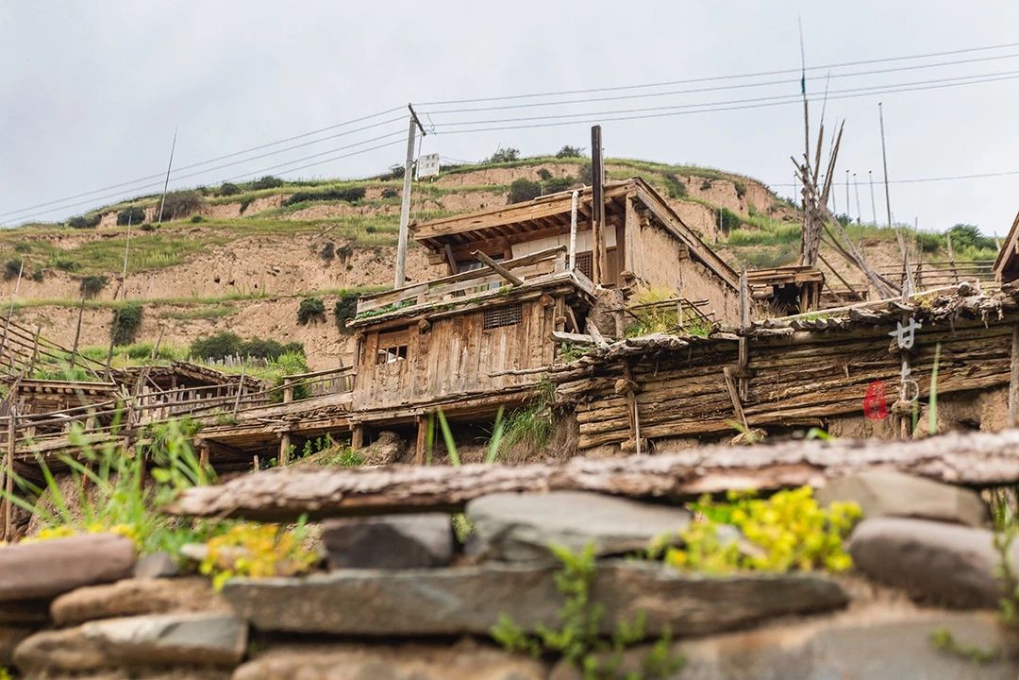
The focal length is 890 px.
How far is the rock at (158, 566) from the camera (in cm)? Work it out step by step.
Edge pixels: (132, 570), (178, 566)
Real size ~ 15.6 cm
Size in the image = sqrt((178 - 132)**2 + (570 - 566)**2) = 46 px
Distance from the camera = focal length * real size / size in the image = 890 * 15.6 / 46 = 301.8 cm
